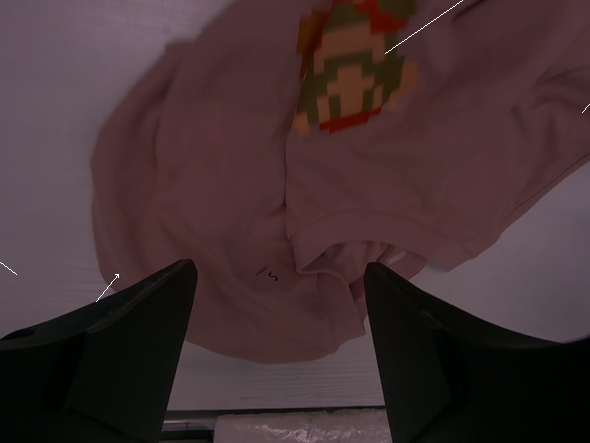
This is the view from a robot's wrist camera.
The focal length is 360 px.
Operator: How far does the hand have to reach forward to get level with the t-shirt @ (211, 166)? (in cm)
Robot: 7.6 cm.
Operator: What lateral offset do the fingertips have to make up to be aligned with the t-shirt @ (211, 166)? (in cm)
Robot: Left by 4.1 cm.
